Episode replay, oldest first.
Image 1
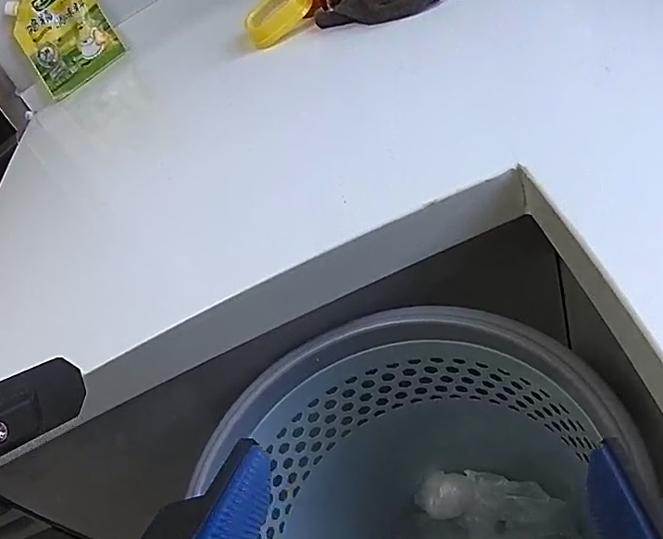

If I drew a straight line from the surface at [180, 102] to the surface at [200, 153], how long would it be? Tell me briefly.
About 0.119 metres, straight-line.

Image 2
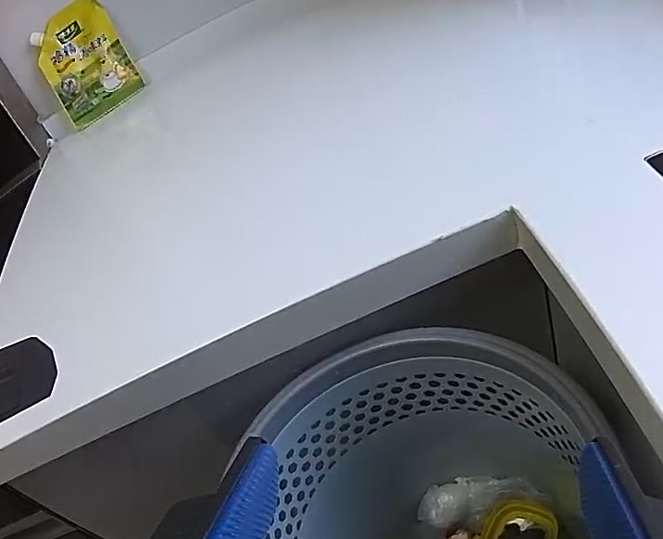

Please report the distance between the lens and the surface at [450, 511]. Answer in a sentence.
The depth is 0.488 metres.

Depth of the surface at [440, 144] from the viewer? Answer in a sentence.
The camera is 0.409 metres from the surface at [440, 144].

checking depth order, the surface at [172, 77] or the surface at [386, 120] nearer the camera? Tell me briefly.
The surface at [386, 120], it seems.

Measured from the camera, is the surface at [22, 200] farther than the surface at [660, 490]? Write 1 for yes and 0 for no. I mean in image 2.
1

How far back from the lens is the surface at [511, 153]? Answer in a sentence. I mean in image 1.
The surface at [511, 153] sits about 0.288 metres away.

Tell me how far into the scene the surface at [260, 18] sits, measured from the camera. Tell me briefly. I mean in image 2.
Depth: 0.776 metres.

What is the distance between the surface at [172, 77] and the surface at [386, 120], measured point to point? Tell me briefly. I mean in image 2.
Around 0.446 metres.

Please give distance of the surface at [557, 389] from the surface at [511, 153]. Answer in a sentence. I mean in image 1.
I get 0.129 metres.

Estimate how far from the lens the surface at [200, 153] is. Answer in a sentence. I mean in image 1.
It's roughly 0.419 metres from the lens.

